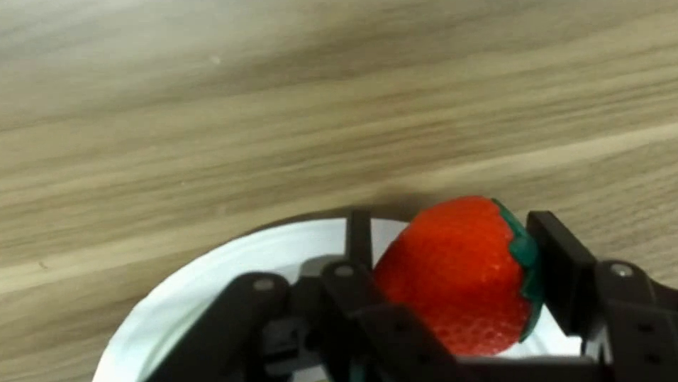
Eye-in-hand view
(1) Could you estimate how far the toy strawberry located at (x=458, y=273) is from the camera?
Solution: about 6 in
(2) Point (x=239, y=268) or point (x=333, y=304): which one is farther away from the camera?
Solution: point (x=239, y=268)
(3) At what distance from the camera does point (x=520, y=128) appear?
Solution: about 8 in
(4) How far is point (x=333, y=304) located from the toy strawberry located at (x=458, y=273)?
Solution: about 2 in
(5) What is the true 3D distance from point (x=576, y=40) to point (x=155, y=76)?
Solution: about 6 in
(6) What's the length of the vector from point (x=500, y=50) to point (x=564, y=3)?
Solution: about 1 in
